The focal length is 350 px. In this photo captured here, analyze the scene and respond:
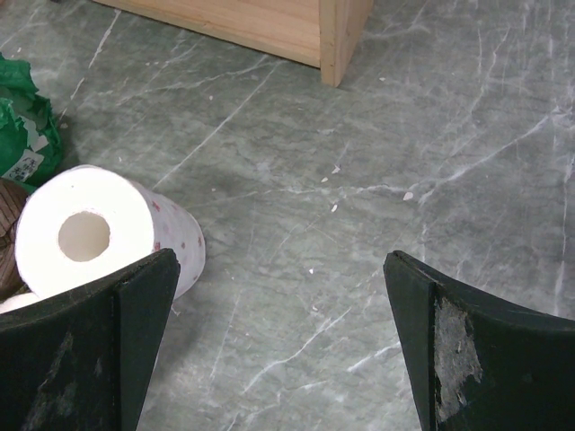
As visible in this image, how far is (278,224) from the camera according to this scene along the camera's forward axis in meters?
0.362

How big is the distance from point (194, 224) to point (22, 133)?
0.181 m

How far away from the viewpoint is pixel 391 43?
391mm

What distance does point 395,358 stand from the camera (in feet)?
1.074

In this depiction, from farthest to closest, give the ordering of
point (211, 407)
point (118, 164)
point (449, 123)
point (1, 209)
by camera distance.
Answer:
point (118, 164) → point (449, 123) → point (211, 407) → point (1, 209)

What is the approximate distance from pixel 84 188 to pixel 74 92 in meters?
0.224

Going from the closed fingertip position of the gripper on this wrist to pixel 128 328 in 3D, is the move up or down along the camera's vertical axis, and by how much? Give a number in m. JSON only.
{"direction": "down", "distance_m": 0.017}

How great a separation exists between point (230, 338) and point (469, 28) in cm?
41.8

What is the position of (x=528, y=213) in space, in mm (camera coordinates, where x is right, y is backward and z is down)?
(229, -342, 0)

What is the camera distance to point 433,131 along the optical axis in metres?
0.367

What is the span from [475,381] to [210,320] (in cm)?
30.5

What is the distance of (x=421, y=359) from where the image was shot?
4.36 inches

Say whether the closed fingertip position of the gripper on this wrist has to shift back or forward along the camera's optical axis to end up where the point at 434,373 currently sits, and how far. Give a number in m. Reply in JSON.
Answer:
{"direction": "back", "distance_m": 0.049}

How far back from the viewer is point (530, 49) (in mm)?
375

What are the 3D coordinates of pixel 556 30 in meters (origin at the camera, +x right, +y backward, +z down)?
(0.283, -0.377, -0.196)

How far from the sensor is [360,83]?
1.263 feet

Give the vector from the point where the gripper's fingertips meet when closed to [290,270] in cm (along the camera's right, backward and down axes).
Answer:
(-0.1, -20.3, 4.1)

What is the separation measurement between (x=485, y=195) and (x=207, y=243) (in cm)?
28.4

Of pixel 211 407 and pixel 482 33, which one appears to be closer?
pixel 211 407

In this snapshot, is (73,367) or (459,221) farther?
(459,221)

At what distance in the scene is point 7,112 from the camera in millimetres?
315

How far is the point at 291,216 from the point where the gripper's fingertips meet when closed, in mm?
214

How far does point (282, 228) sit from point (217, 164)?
0.100m

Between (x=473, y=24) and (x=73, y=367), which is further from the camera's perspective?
(x=473, y=24)

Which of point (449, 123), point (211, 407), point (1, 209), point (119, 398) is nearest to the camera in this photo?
point (119, 398)

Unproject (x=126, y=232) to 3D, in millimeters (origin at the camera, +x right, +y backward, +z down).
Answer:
(-122, -255, 14)

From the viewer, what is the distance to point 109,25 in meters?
0.431
